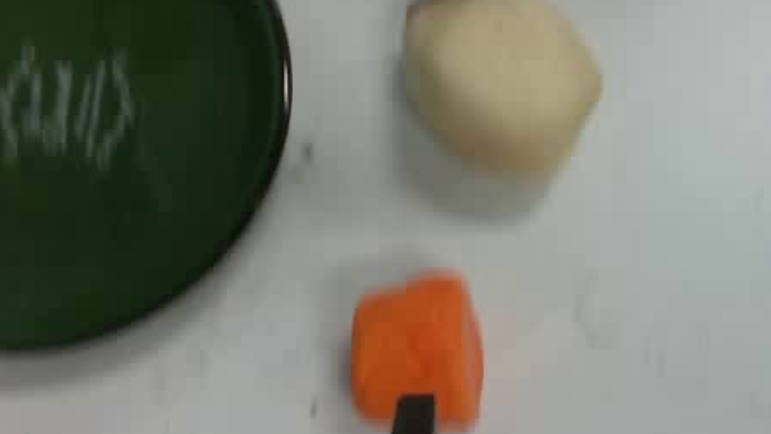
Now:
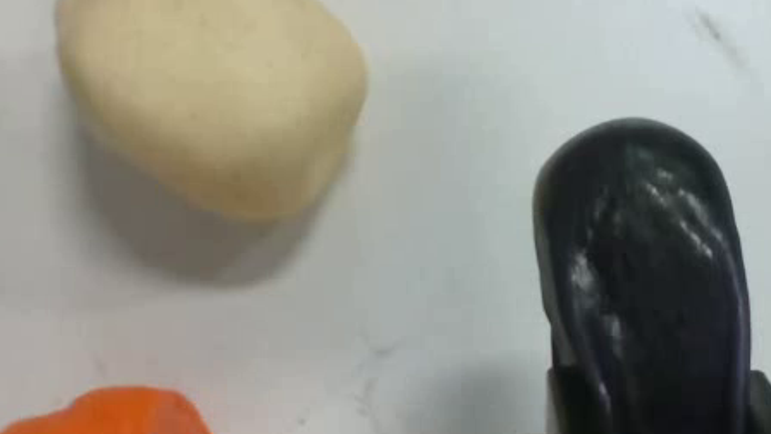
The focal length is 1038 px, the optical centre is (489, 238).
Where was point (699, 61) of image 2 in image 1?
out of view
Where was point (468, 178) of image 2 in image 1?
[657, 164]
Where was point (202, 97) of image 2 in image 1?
[511, 90]
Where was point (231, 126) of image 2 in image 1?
[527, 110]
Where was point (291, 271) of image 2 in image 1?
[532, 218]
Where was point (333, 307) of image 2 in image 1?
[559, 245]
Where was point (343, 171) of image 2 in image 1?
[570, 154]
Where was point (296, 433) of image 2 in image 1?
[531, 327]
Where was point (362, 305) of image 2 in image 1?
[579, 245]
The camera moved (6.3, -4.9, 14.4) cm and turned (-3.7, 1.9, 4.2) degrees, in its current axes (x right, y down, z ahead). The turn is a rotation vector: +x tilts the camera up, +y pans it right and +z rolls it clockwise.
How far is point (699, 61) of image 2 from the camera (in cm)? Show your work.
Match in image 1: out of view, so can't triangulate
Estimated depth ≈ 33.2 cm
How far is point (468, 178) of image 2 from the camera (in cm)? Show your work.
Match in image 1: (657, 164)
Lens distortion: small
With the camera's turn undone = (657, 164) rotated by (3.7, -1.9, -4.2) degrees = (615, 86)
Parallax in x = 615 − 468 = 147 px
Pixels from centre = 615 − 489 = 126 px
Depth = (focal length × move right − pixels from centre × move ahead) ÷ parallax = (1038 × 6.3 − 126 × 14.4) ÷ 147 = (6539.4 − 1814.4) ÷ 147 = 4725 ÷ 147 = 32.1 cm
